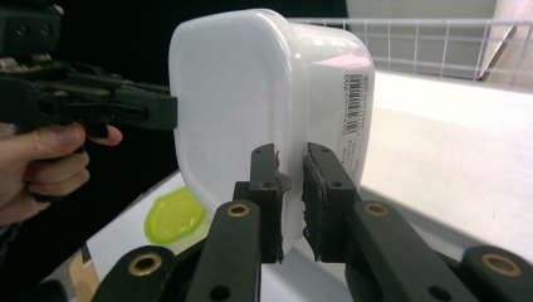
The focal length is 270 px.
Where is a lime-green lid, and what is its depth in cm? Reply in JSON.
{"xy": [176, 214], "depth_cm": 49.2}
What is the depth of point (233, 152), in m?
0.168
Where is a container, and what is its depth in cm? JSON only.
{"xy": [273, 77], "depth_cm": 11.1}
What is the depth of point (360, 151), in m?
0.162
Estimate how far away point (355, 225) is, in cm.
6.8
